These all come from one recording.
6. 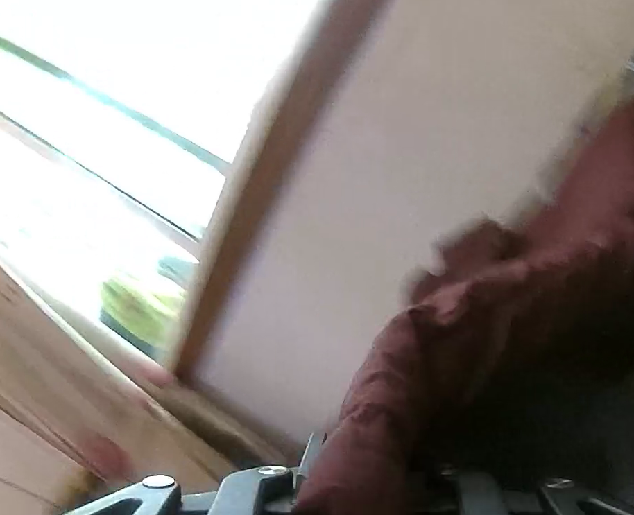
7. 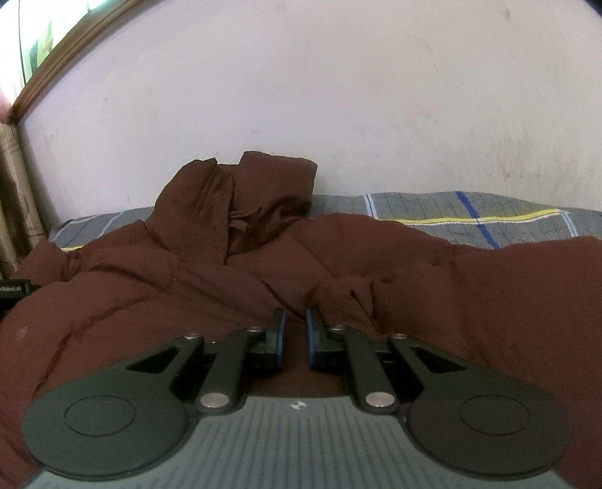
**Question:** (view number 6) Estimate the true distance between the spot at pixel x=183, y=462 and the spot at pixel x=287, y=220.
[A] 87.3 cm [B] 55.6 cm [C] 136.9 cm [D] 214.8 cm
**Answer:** [B] 55.6 cm

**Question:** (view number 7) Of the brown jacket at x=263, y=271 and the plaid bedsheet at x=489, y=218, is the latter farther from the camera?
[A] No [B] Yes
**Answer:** [B] Yes

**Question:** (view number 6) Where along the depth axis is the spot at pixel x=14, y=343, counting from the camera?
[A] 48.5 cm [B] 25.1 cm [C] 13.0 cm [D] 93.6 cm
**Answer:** [D] 93.6 cm

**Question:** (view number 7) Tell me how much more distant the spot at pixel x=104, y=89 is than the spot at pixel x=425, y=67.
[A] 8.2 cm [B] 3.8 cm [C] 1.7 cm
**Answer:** [A] 8.2 cm

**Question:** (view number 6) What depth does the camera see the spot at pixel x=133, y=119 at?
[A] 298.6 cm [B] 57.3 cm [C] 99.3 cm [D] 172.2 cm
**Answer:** [C] 99.3 cm

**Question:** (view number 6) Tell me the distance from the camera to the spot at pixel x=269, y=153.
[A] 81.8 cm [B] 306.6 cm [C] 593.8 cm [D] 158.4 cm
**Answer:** [A] 81.8 cm

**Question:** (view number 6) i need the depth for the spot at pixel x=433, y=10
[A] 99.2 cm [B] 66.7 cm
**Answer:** [B] 66.7 cm

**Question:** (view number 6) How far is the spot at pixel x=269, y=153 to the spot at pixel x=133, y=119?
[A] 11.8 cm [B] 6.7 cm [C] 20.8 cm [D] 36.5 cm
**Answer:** [D] 36.5 cm

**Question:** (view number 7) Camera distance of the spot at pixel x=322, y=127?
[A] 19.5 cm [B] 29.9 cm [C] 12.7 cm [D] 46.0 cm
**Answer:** [B] 29.9 cm

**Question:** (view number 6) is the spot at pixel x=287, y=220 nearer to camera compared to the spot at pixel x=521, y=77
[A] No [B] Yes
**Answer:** [A] No

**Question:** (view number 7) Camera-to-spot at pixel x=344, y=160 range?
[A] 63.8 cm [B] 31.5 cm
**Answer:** [B] 31.5 cm

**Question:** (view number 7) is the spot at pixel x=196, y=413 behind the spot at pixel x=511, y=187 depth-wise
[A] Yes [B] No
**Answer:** [B] No

